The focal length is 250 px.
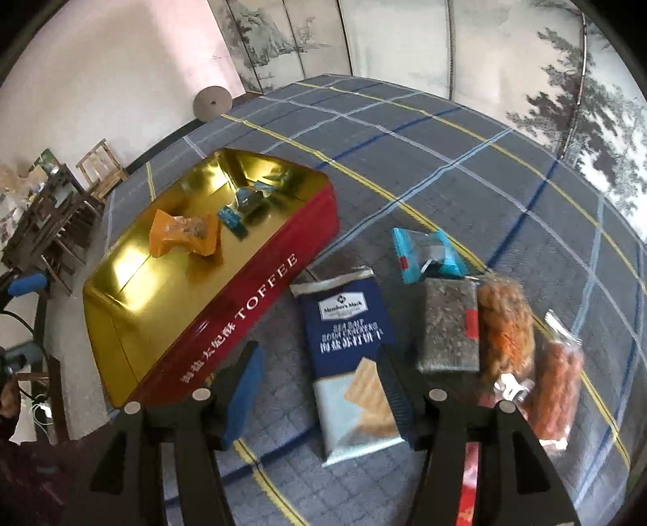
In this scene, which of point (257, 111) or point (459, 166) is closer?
point (459, 166)

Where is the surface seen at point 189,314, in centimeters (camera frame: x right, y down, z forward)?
(-11.2, 3.0, 19.3)

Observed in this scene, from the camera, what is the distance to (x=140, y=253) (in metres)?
0.230

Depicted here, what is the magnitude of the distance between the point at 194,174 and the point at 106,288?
0.168 meters

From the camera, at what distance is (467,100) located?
0.622 meters

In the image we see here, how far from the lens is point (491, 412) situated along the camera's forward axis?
6.1 cm

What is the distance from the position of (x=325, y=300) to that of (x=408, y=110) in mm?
372

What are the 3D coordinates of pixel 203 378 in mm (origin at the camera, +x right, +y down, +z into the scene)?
(-84, 72, 157)

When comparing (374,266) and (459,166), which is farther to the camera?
(459,166)

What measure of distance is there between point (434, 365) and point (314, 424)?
79 mm

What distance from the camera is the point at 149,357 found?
0.581 ft

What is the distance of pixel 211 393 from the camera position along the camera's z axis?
7.4 cm

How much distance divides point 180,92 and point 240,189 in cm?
296.8

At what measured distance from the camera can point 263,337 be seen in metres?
0.171

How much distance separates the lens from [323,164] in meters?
0.268

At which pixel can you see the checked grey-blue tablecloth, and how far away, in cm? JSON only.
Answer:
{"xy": [445, 161], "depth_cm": 24.0}

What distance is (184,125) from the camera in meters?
2.191

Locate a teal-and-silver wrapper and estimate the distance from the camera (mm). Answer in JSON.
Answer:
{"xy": [428, 254], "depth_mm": 154}
